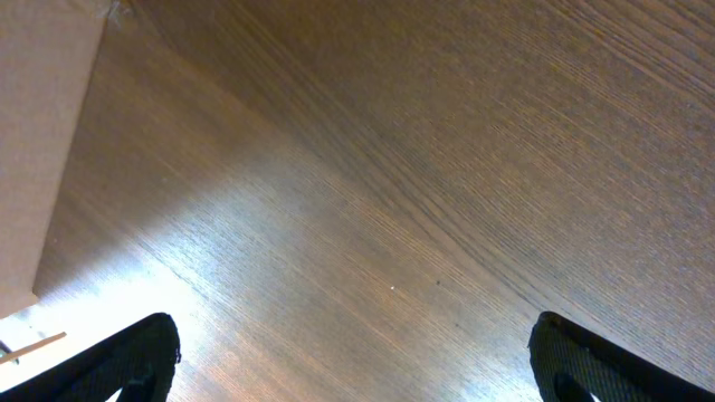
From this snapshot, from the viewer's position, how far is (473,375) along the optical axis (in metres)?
0.31

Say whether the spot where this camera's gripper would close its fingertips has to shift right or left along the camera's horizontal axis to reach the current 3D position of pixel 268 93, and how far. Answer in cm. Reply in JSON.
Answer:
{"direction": "left", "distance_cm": 7.2}

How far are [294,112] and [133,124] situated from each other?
0.17 metres

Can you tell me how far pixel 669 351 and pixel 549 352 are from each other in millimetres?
253

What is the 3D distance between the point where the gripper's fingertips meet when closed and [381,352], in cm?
25.4

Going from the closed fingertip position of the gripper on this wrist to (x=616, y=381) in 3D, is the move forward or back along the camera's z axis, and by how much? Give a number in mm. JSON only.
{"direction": "back", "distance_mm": 30}

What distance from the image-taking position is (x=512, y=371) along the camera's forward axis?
0.967 ft

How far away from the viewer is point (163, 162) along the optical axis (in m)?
0.34

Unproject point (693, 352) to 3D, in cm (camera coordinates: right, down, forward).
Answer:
(23.3, 10.5, 25.1)

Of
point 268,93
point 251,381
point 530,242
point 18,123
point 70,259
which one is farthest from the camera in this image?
point 70,259

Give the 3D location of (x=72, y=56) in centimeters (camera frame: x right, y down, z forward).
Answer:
(-25.8, -13.1, 32.2)

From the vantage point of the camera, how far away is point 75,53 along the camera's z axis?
0.32 metres

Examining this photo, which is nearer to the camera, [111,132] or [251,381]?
[111,132]

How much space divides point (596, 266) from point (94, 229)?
0.48 metres

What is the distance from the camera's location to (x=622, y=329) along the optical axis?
0.856 ft

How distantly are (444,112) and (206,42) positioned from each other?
0.663 feet

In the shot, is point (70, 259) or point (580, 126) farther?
point (70, 259)

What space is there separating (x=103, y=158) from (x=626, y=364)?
1.433 ft

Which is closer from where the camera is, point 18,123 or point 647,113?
point 647,113

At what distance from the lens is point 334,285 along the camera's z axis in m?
0.32

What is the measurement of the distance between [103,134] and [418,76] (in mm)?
313

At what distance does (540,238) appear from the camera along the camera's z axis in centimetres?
26.1

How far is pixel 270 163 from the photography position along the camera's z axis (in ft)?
1.01

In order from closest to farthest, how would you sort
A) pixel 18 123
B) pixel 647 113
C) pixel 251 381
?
pixel 647 113, pixel 18 123, pixel 251 381

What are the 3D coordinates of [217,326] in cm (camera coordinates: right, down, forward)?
(-15.0, 13.1, 38.1)

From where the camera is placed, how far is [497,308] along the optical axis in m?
0.28

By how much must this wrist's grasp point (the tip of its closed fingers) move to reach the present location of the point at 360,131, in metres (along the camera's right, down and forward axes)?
(0.002, -0.088, 0.183)
